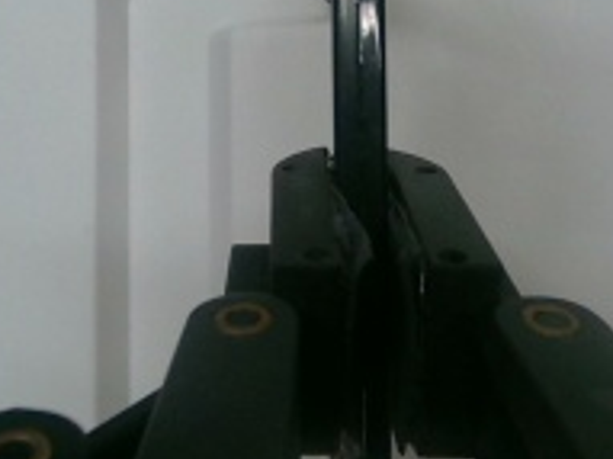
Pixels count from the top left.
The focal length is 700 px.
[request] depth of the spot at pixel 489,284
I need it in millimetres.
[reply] approximately 79 mm
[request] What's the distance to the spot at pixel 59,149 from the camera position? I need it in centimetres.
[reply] approximately 19.3 cm
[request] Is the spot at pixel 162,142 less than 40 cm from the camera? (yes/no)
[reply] yes
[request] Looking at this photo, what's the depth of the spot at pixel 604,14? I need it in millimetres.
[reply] approximately 164 mm
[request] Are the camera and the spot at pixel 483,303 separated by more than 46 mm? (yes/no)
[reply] yes
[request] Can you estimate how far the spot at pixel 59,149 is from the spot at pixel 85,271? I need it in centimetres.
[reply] approximately 3.5 cm
